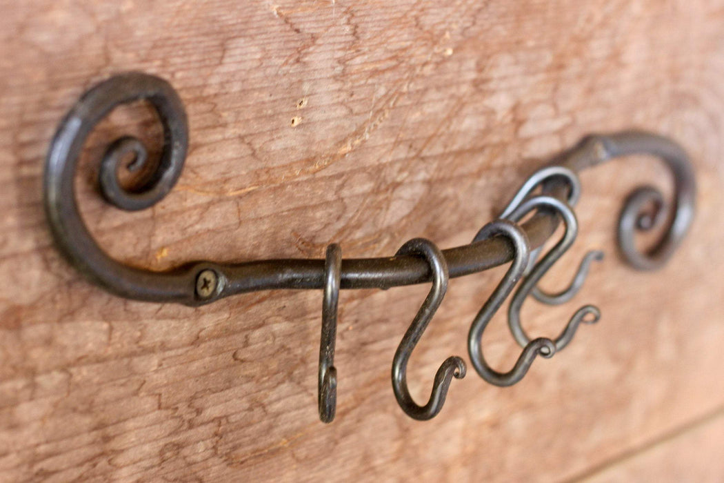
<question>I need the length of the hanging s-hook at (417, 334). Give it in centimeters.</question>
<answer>7.7 cm.</answer>
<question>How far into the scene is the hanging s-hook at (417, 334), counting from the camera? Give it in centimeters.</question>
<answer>44.2 cm.</answer>
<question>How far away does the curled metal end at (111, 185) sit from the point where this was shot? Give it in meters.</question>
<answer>0.388 m.</answer>
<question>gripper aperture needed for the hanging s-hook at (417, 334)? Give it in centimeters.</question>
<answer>2.8 cm.</answer>
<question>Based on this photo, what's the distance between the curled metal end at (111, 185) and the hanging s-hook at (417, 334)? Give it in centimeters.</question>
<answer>14.5 cm.</answer>
